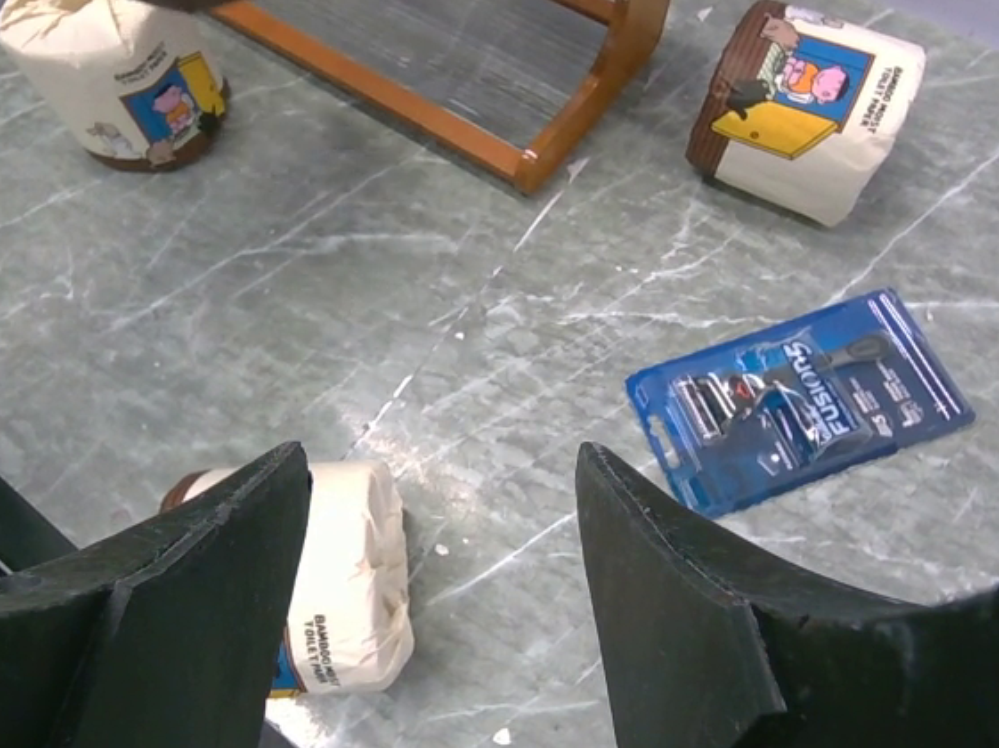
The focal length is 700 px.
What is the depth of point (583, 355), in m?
0.465
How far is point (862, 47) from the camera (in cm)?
41.8
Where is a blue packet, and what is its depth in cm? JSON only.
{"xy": [754, 417], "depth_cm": 43.2}
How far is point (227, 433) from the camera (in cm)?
45.7
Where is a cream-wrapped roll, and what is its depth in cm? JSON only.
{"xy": [812, 91], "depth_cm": 41.6}
